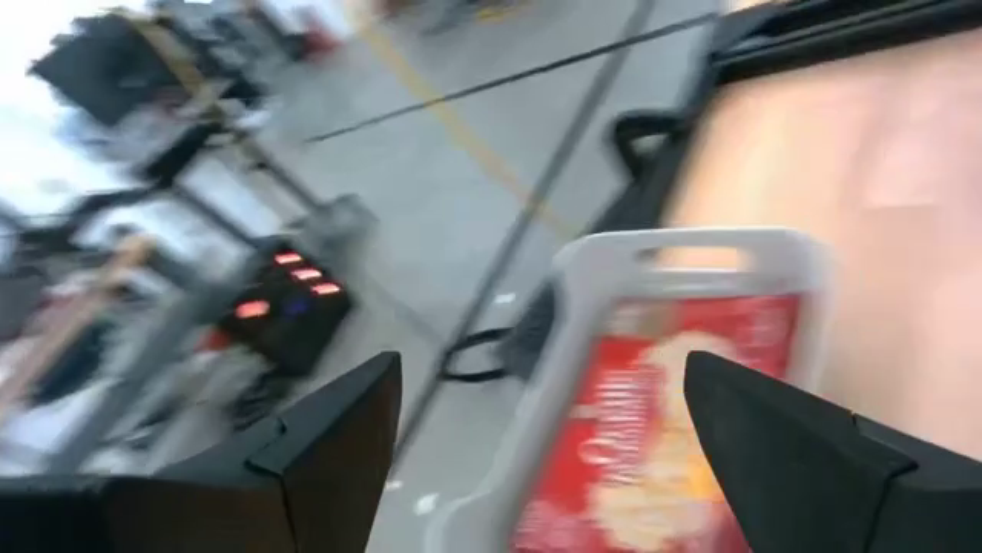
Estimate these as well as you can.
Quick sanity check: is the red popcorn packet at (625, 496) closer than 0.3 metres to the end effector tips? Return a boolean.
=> true
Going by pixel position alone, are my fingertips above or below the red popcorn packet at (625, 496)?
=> above
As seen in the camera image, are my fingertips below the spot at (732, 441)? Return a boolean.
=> false
